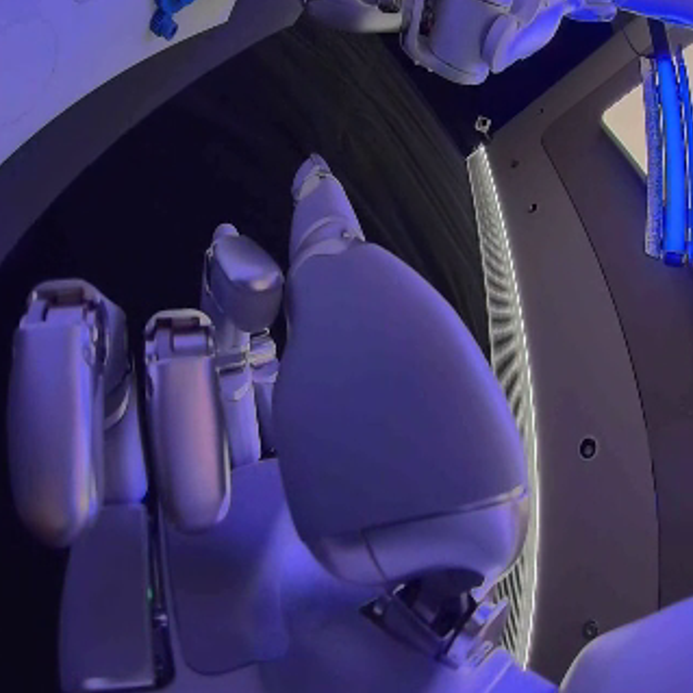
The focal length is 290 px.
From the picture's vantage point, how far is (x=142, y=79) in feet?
0.677

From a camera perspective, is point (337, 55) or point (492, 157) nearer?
point (337, 55)

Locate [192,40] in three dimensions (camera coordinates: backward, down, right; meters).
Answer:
(-0.239, -0.298, -0.184)

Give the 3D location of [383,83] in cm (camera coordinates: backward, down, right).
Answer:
(-162.2, -138.8, 29.1)

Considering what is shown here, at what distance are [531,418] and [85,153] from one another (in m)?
1.622

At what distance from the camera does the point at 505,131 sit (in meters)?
2.259

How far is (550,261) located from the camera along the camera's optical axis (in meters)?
1.482

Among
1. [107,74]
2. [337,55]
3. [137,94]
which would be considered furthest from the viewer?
[337,55]

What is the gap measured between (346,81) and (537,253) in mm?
1388

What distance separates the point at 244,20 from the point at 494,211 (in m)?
2.170

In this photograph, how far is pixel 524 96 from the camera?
6.851 ft

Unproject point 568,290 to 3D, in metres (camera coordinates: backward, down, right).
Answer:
(-1.339, -0.191, 1.206)

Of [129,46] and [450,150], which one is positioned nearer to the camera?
[129,46]

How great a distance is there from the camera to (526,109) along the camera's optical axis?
212.5 cm

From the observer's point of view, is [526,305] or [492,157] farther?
[492,157]

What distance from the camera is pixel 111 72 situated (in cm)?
14.6

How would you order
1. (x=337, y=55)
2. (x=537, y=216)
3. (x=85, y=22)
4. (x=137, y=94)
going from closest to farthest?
(x=85, y=22), (x=137, y=94), (x=337, y=55), (x=537, y=216)

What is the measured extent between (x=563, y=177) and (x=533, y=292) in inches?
30.87

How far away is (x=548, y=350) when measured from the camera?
4.334 ft

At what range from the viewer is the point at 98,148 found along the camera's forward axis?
208mm

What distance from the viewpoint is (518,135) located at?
6.901 ft

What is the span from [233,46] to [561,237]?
73.58 inches

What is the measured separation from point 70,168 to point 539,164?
8.457ft
